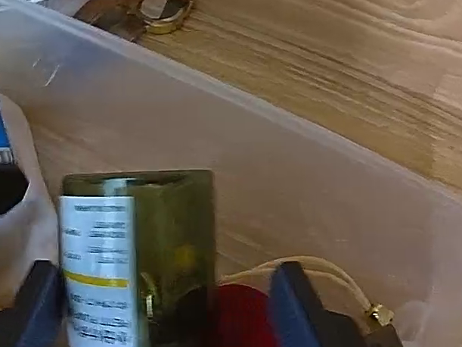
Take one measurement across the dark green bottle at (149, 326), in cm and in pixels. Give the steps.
True size ~ 3.7 cm
Edges: (68, 329), (213, 324)
Apparent size = sqrt((213 - 68)**2 + (329 - 324)**2) = 145 px
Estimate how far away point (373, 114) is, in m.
0.226
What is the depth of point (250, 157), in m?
0.146
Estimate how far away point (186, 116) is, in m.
0.148
